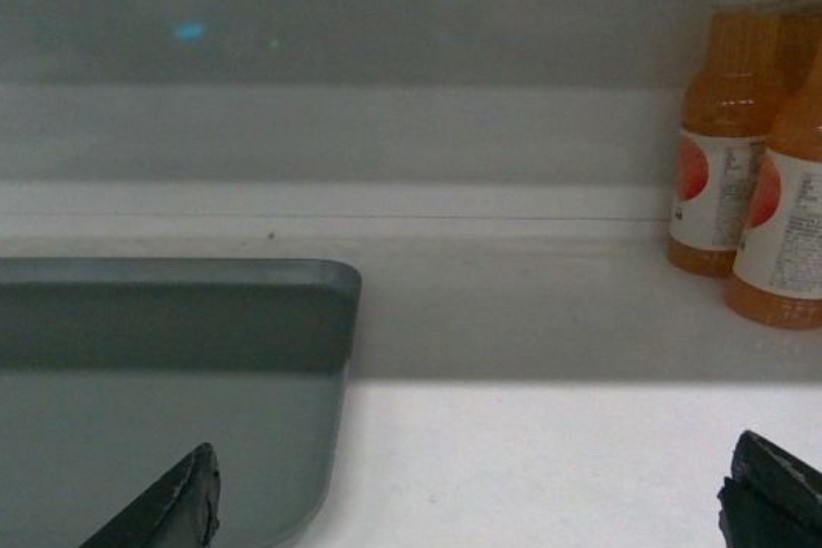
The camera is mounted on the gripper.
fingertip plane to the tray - 13.4 cm
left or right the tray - Left
